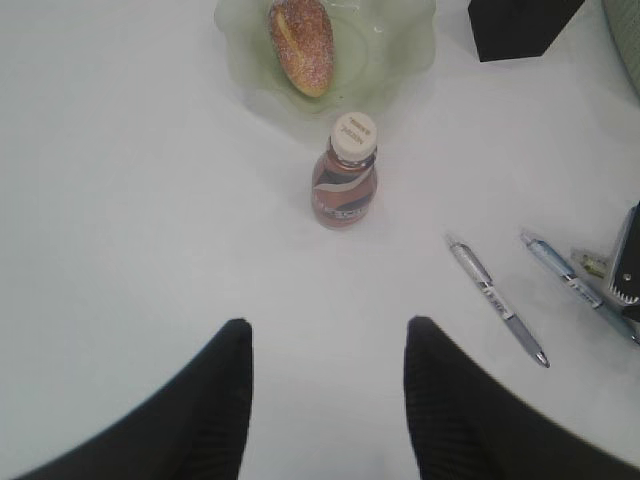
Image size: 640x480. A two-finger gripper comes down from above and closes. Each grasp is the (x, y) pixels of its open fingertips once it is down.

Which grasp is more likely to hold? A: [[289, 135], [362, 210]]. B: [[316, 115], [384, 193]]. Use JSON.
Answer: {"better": "B", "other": "slips"}

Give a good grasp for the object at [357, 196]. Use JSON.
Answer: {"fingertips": [[311, 153], [388, 170]]}

